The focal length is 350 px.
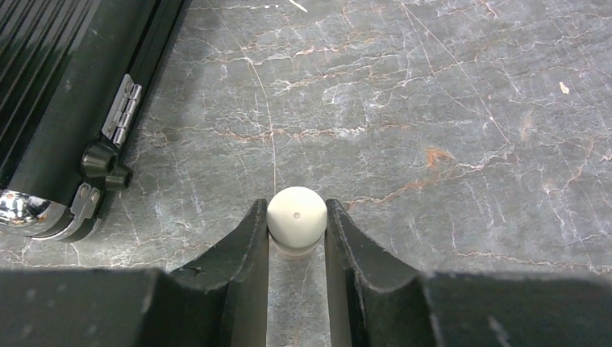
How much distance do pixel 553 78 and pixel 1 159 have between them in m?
0.333

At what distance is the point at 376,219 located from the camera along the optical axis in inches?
8.23

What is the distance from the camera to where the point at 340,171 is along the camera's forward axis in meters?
0.214

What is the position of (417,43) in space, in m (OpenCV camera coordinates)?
(0.080, -0.094, 0.250)

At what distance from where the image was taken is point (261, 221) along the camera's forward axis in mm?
116

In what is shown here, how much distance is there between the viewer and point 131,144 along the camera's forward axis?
19.7 centimetres

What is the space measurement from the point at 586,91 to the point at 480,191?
129 mm

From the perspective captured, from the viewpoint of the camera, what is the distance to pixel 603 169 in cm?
24.4

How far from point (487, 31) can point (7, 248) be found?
337mm

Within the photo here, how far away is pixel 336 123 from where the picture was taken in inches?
8.76

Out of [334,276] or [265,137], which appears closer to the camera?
[334,276]

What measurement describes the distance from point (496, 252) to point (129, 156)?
22.6 centimetres

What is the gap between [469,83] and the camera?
0.811ft

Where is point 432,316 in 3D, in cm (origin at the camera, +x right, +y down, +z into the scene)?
(1.3, 1.5, 3.6)

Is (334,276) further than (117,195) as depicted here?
No

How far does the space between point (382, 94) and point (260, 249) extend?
169 mm

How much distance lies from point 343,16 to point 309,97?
0.071 meters

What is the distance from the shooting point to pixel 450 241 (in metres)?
0.212

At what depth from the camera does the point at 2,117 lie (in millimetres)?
128

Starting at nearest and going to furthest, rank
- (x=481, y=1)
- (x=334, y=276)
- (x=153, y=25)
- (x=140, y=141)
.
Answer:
(x=334, y=276) → (x=153, y=25) → (x=140, y=141) → (x=481, y=1)

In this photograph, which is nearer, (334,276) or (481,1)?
(334,276)

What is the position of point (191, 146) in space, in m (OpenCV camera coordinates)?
(-0.067, -0.016, 0.204)

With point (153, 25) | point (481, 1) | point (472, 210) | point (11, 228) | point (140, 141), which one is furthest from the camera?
point (481, 1)
